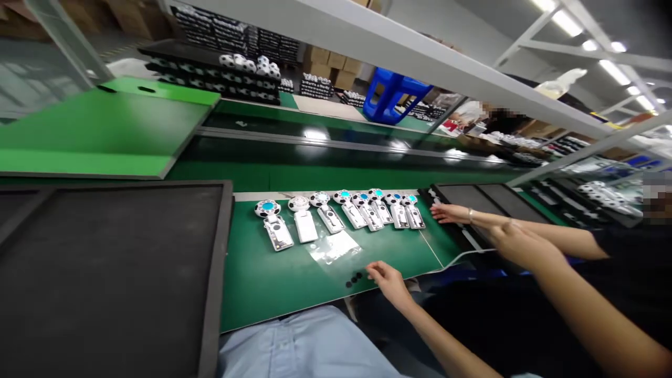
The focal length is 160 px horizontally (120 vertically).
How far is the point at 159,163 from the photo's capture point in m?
0.469

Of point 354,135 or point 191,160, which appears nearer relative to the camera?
point 191,160

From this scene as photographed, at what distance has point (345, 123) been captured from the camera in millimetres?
1079

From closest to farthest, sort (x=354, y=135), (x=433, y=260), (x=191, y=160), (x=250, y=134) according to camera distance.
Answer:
(x=433, y=260), (x=191, y=160), (x=250, y=134), (x=354, y=135)

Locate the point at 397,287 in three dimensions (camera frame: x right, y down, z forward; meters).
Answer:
(0.113, 0.271, 0.328)

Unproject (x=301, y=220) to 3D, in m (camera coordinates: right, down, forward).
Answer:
(-0.108, 0.124, 0.448)

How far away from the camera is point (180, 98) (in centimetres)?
65.2

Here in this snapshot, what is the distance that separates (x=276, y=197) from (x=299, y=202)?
0.310 feet

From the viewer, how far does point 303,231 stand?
436mm

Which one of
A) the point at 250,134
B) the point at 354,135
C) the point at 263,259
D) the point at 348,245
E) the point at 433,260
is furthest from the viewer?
the point at 354,135

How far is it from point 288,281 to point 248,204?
0.924 feet

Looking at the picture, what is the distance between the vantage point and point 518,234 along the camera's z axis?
1.114 feet

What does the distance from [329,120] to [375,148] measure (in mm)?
418

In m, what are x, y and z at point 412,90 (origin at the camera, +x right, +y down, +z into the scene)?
(0.457, -0.815, 1.046)

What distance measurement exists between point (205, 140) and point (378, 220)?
758mm

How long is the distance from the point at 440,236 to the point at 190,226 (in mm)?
743

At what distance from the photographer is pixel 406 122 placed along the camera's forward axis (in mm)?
1594

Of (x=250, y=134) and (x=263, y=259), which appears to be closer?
(x=263, y=259)

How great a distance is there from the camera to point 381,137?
1.249 meters

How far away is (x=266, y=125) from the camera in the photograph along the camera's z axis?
3.848 ft

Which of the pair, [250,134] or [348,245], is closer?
[348,245]

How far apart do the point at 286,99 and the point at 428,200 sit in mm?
1125

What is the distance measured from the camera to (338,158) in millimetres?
1329
